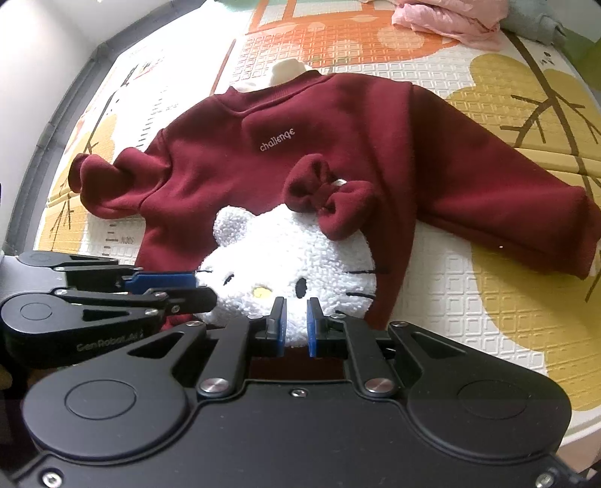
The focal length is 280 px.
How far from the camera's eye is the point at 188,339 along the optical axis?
0.077 metres

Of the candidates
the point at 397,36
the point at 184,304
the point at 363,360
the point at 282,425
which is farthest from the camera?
the point at 397,36

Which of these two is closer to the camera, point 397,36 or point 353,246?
point 353,246

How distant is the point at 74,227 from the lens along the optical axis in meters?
0.375

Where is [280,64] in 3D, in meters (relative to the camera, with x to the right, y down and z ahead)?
(-0.021, -0.189, 0.258)

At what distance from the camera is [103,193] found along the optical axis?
1.066 feet

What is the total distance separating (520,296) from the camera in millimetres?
179

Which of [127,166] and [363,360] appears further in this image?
[127,166]

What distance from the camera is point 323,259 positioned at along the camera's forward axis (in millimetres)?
198

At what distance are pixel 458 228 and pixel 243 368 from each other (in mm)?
200

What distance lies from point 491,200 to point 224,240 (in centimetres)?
23.5

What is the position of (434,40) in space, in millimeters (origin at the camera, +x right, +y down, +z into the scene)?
(185, -275, 280)

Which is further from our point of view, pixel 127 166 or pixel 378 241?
pixel 127 166

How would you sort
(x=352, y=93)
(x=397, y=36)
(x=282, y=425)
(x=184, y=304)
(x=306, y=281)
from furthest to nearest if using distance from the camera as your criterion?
(x=397, y=36), (x=352, y=93), (x=306, y=281), (x=184, y=304), (x=282, y=425)

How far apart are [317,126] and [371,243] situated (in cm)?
11.0

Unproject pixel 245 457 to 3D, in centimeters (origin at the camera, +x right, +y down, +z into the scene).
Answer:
(-1.0, 3.8, 3.7)

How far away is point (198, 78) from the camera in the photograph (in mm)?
379

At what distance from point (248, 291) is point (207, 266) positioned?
0.213 ft

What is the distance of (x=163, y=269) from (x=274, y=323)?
0.205 metres

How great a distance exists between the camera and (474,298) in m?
0.192

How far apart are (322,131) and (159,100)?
13.58 inches

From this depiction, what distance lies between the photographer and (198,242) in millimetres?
266

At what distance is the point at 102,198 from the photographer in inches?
12.78
